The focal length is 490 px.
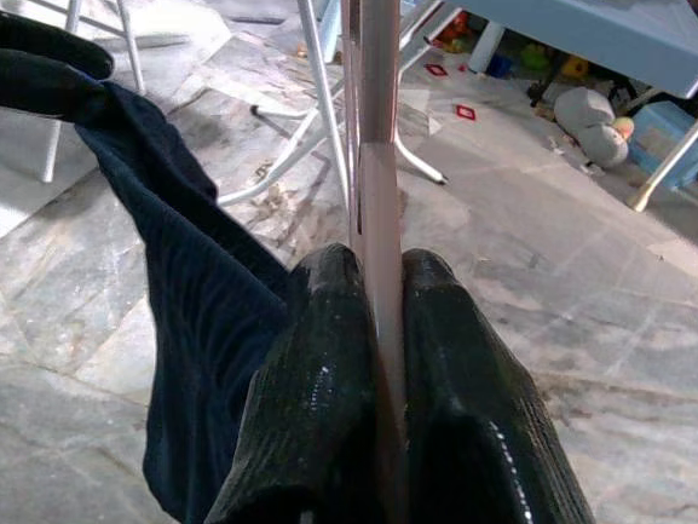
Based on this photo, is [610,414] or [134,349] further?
[610,414]

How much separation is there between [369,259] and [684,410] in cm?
145.2

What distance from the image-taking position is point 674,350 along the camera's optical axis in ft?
4.44

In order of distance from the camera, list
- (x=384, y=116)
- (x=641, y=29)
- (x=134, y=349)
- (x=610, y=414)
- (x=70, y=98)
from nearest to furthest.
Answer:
(x=384, y=116) < (x=70, y=98) < (x=641, y=29) < (x=134, y=349) < (x=610, y=414)

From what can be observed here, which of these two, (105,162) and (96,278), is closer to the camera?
(105,162)

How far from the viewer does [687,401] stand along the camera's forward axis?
1.25 m

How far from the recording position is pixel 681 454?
3.765ft

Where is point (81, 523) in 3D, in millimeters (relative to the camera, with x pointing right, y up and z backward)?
(-417, -407, -763)

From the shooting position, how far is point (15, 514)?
748 mm

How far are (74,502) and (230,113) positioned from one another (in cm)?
107.8

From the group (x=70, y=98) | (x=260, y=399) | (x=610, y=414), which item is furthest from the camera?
(x=610, y=414)

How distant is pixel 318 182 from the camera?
138.3 centimetres

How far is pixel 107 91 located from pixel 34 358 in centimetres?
84.8

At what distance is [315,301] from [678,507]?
1.31 metres

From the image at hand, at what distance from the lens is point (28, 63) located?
0.20 meters

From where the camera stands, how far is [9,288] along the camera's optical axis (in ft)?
3.13

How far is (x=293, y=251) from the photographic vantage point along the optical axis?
120.6 centimetres

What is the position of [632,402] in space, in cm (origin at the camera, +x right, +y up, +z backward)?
(67.3, -33.4, -120.0)

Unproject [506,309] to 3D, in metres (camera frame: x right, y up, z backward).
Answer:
(0.398, -0.120, -1.273)

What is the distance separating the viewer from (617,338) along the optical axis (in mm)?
1320

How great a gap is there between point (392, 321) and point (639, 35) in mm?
564

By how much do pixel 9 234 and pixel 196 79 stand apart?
2.462 feet

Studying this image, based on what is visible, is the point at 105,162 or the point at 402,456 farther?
the point at 105,162
